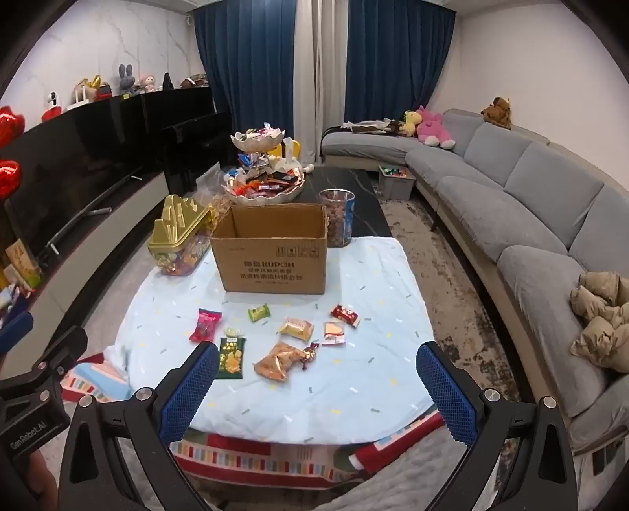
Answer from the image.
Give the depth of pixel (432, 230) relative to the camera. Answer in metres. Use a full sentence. The z-distance from the camera to pixel (432, 230) is 1.52 metres.
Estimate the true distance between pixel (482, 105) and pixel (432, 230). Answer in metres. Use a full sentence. Between pixel (482, 105) and pixel (432, 230), the distance is 1.64 metres.
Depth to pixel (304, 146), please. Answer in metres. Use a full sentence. Relative to the camera, pixel (304, 146) sits at a depth of 2.53 metres.
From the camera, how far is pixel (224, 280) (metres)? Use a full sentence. The range from the camera to pixel (224, 280) is 0.51 metres.
